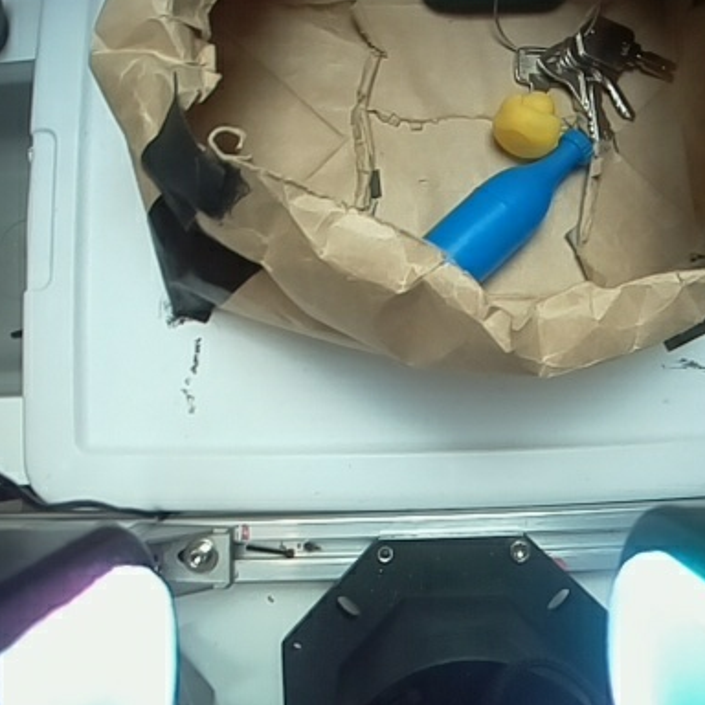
1. For the yellow duck @ (527, 122), is its width over 77 millimeters? (Y/N)
N
